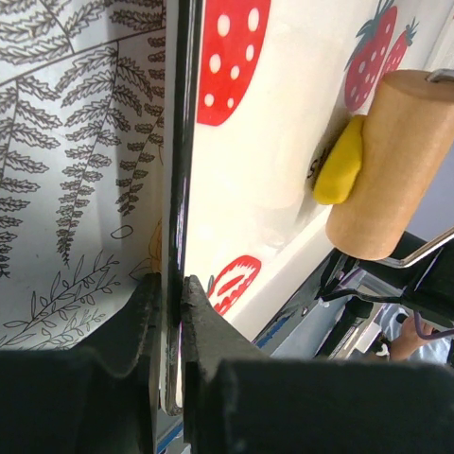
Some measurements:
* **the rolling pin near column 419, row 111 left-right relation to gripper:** right
